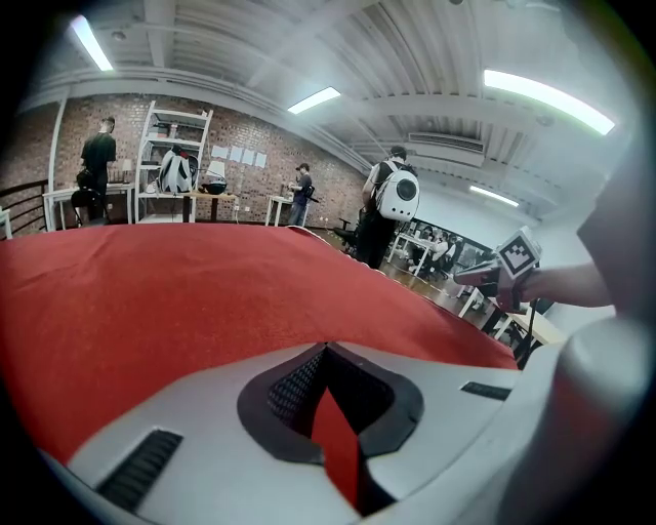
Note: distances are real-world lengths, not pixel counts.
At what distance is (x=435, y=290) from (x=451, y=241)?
1.290 metres

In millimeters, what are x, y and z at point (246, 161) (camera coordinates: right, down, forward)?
(-1722, -2128, 2704)

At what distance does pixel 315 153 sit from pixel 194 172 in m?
3.374

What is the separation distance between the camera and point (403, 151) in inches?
49.75

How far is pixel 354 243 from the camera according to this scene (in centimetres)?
259.3

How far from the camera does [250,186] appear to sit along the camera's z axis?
118.85 inches

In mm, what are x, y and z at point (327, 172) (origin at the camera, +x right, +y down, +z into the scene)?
(-21, -2646, 4201)

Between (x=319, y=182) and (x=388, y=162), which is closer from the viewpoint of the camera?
(x=388, y=162)

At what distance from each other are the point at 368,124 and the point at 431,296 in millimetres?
3822

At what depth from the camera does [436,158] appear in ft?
8.548

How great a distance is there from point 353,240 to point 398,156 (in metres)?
1.493

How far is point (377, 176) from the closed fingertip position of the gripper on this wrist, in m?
1.516

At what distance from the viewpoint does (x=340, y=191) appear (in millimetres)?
4868

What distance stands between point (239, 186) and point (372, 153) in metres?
3.547

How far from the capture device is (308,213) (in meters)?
4.421

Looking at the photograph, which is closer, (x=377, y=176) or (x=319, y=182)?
(x=377, y=176)

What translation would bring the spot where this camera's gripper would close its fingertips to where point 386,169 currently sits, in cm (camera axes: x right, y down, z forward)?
(52.4, -89.2, 112.0)

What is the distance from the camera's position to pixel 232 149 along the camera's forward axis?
7.843ft

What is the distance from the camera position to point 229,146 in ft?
7.615

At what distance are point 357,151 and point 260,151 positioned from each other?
269.4 cm

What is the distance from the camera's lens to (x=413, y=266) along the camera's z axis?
3.522 metres

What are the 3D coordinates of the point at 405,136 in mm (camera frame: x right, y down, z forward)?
(1758, -2859, 2735)
